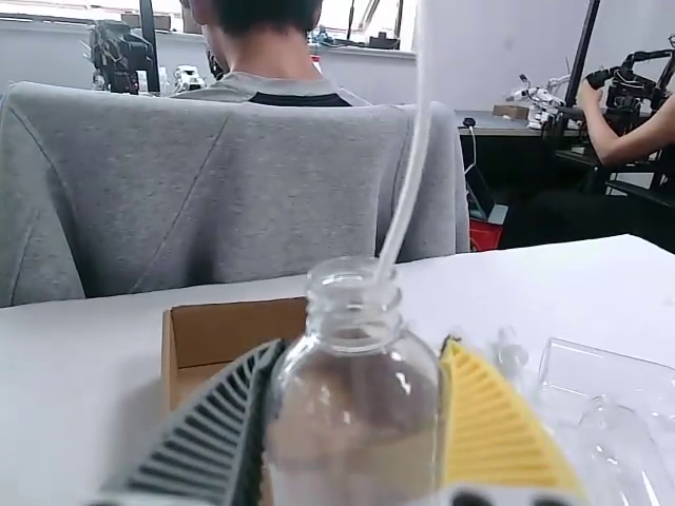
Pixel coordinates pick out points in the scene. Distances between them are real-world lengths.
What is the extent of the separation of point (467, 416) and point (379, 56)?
300.2cm

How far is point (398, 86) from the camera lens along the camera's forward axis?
2.943m

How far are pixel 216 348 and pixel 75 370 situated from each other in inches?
4.45

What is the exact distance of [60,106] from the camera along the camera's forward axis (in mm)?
420

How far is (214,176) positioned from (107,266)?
0.494 feet

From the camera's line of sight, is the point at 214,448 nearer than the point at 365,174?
Yes

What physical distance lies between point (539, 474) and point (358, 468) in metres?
0.038

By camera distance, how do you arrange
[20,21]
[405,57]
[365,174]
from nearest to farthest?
[365,174] < [20,21] < [405,57]

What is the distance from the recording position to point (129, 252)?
49.5 cm

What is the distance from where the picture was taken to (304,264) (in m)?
0.564

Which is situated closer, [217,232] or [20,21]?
[217,232]

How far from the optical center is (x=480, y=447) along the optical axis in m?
0.089

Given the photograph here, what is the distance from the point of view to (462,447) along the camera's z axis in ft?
0.294

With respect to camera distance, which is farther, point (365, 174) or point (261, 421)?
point (365, 174)

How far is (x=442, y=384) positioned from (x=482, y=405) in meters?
0.013

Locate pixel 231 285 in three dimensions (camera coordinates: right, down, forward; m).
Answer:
(-0.122, 0.035, 0.539)

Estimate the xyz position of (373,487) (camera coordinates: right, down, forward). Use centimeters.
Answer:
(0.8, 5.1, 10.4)

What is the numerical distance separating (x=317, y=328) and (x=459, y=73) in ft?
10.453

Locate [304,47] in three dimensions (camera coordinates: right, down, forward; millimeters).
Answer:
(-45, -267, 618)

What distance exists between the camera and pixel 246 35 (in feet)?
1.919

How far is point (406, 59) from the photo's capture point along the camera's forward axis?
2884 millimetres

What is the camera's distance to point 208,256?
0.530m

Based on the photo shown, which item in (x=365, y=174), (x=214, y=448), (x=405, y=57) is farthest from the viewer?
(x=405, y=57)
